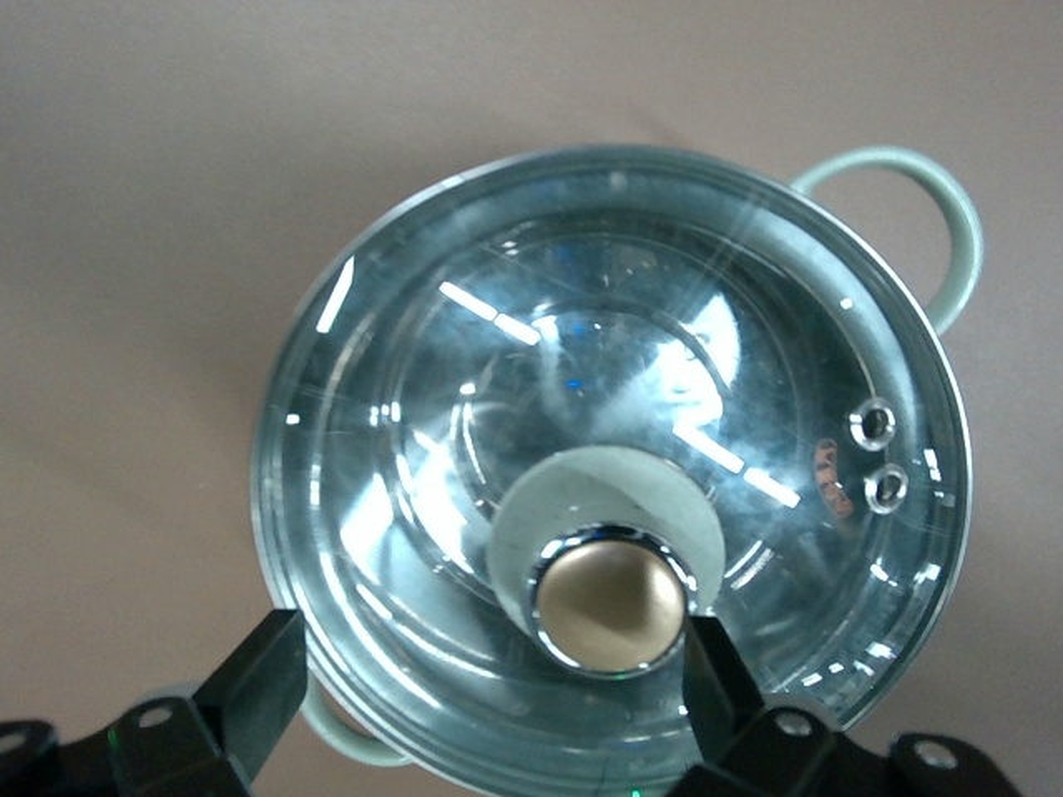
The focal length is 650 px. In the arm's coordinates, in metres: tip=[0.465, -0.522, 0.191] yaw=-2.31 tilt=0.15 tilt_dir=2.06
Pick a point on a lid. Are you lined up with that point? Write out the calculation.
Lid: at (818, 394)
Spot straight below the gripper: (502, 617)
Offset right in the picture ≈ 0.108 m
Offset up in the picture ≈ 0.047 m
Picture right, in the arm's axes = (cos(yaw), sin(yaw)) = (cos(-2.31), sin(-2.31)) = (-0.674, -0.739)
Picture up, in the arm's axes = (-sin(yaw), cos(yaw)) = (0.739, -0.674)
Move = offset right × picture right + offset up × picture up = 0.108 × (-0.674, -0.739) + 0.047 × (0.739, -0.674) = (-0.038, -0.111) m
Target = tip + move = (0.465, -0.522) + (-0.038, -0.111) = (0.427, -0.633) m
Distance to move = √((-0.038)² + (-0.111)²) = 0.117 m
Lined up (within 0.02 m)? 0.117 ≥ 0.02, so no
